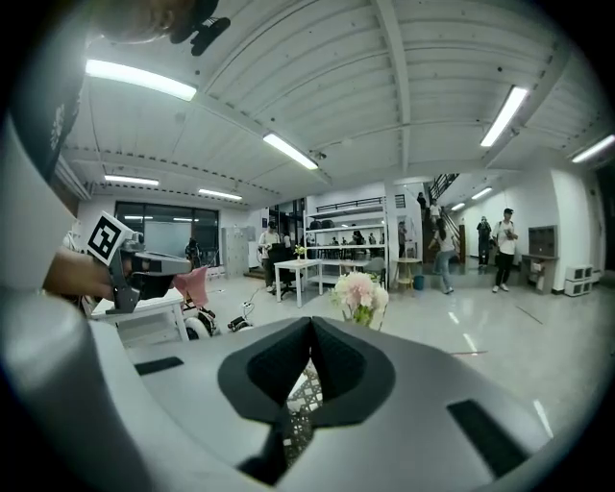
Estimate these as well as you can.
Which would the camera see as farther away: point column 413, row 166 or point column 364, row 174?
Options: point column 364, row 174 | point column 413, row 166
point column 364, row 174

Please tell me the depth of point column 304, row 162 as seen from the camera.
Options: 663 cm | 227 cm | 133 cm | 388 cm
227 cm

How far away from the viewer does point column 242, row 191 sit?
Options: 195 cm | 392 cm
392 cm

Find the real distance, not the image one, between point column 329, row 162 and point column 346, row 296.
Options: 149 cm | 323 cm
323 cm

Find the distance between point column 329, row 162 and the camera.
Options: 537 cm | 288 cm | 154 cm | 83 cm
288 cm

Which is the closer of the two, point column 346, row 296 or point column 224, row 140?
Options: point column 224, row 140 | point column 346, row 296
point column 346, row 296

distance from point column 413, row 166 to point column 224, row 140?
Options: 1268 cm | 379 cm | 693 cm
379 cm

